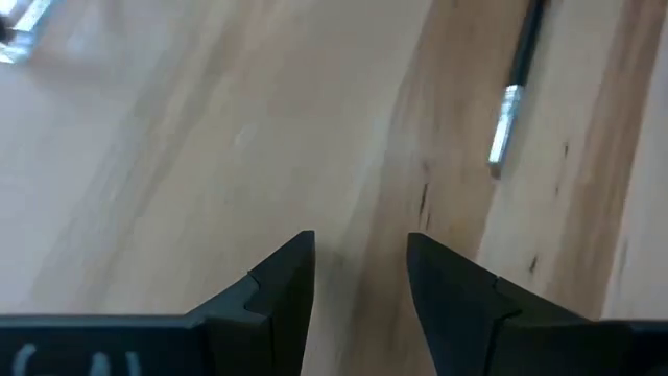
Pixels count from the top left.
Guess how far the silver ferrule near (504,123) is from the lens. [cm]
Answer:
12.6
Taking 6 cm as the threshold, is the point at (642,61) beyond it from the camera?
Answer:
Yes.
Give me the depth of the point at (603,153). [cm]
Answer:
12.5
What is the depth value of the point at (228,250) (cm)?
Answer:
11.5
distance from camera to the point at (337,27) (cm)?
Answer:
13.4
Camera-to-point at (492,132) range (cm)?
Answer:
12.6
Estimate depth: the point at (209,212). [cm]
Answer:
11.7
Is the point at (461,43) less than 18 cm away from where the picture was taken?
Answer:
Yes.
